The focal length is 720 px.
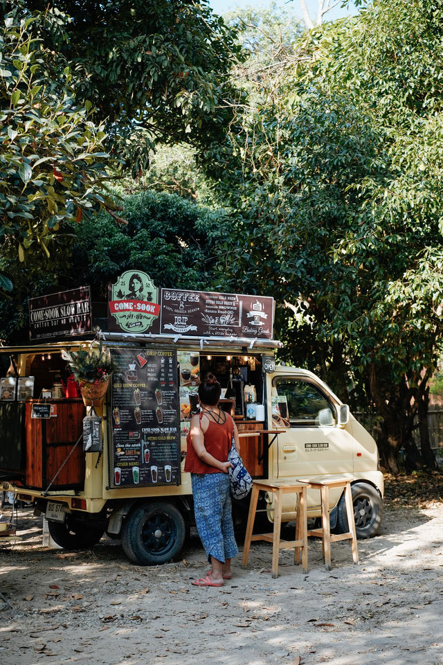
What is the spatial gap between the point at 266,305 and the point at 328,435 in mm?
1806

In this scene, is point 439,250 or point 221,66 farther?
point 221,66

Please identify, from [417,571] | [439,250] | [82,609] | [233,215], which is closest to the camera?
[82,609]

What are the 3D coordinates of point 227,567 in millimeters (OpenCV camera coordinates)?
(57, 2263, 6898)

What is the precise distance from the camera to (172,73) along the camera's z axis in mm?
10188

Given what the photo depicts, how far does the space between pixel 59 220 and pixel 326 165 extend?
4.85 meters

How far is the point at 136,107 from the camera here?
36.4 ft

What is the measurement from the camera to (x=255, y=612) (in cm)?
586

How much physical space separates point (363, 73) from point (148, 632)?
8.59 metres

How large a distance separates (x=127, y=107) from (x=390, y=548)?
23.7 feet

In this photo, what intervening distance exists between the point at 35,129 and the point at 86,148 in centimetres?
77

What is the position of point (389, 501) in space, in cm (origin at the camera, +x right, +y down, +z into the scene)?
(278, 280, 1187)

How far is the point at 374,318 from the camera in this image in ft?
32.2

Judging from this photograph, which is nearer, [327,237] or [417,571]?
[417,571]

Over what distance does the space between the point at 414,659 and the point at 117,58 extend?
27.4 feet

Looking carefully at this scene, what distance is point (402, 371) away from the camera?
10656mm

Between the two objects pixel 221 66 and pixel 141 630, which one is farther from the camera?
pixel 221 66

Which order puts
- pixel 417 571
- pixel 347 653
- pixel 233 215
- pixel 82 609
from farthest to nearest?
pixel 233 215
pixel 417 571
pixel 82 609
pixel 347 653

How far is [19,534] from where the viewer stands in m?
9.54

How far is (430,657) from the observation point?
4676 mm

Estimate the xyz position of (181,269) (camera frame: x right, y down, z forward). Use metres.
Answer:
(-0.80, -1.26, 14.41)

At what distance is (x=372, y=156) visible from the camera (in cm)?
1011

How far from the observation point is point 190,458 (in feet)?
22.0
